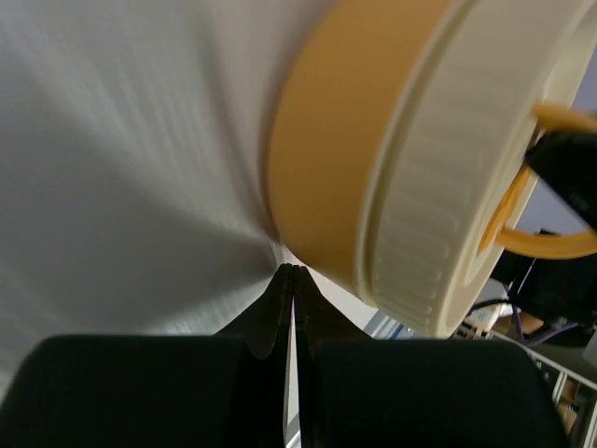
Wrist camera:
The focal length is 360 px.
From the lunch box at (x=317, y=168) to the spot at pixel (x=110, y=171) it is 2 inches.
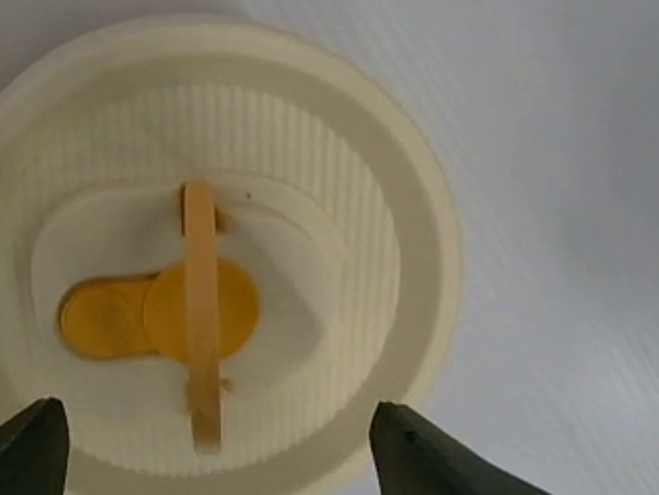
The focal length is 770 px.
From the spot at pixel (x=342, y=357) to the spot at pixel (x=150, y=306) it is 2 inches.
